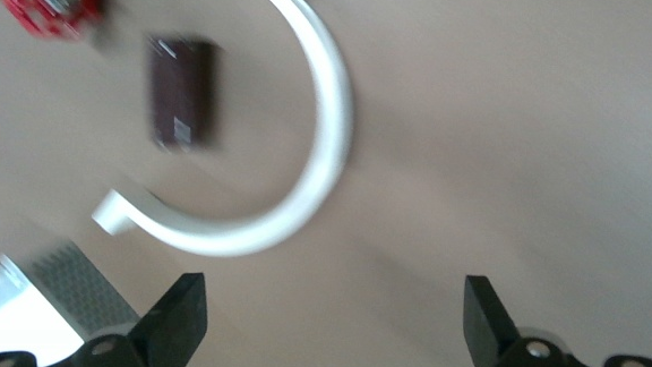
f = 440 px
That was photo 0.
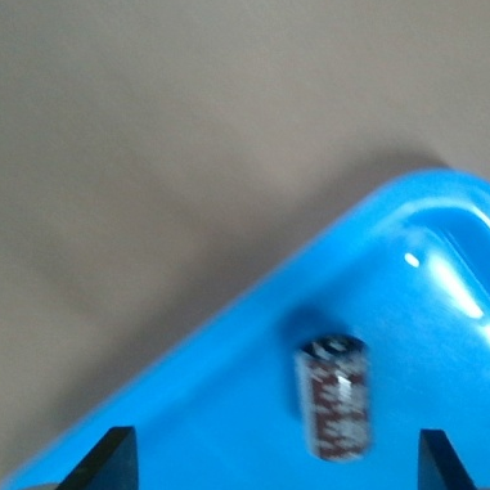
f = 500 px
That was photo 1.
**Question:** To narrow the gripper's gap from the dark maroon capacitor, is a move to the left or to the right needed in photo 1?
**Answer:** right

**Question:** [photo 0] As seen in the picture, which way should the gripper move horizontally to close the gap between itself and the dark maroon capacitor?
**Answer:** left

